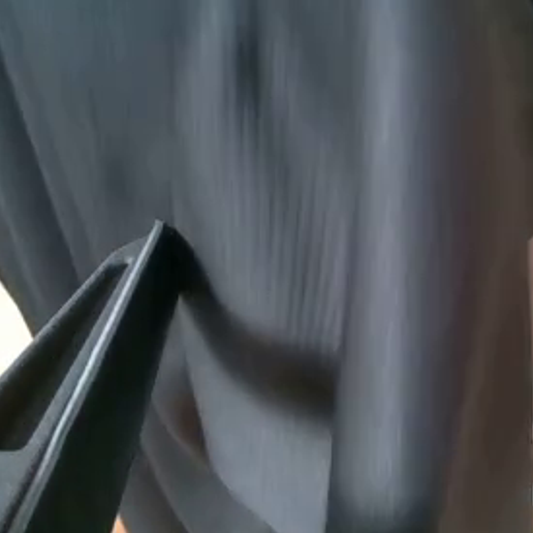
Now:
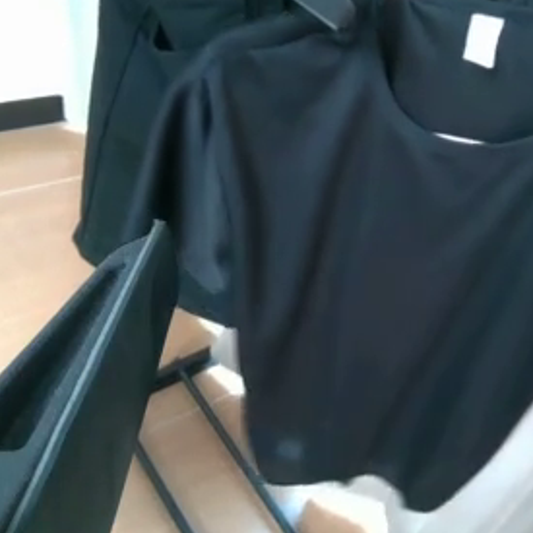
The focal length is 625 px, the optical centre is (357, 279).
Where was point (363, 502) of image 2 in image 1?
out of view
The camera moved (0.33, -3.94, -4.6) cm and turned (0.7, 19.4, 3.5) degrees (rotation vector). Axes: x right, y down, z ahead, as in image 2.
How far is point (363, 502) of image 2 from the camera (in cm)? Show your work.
Same point in image 1: out of view, so can't triangulate
Depth ≈ 130.2 cm
